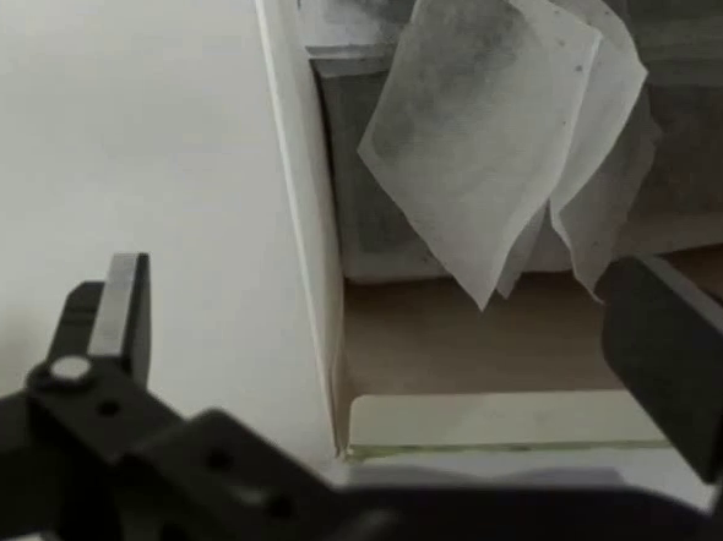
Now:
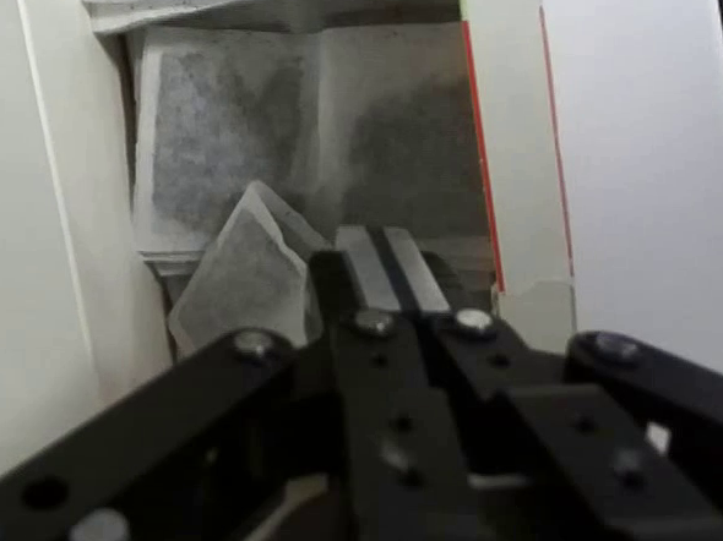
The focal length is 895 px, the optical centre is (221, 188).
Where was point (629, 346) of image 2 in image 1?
on the gripper
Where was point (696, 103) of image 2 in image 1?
out of view
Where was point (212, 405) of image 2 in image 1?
on the gripper
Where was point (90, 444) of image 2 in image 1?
on the gripper
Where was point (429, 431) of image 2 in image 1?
on the gripper
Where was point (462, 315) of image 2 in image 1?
on the gripper
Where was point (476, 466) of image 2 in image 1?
on the gripper
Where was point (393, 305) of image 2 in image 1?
on the gripper
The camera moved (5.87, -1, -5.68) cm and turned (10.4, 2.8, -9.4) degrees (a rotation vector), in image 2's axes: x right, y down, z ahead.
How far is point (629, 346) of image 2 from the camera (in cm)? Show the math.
Same point in image 1: it moves with the camera, so can't triangulate
Depth by eye: about 12.4 cm
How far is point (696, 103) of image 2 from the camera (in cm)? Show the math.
Same point in image 1: out of view, so can't triangulate
Depth by eye: about 32.9 cm
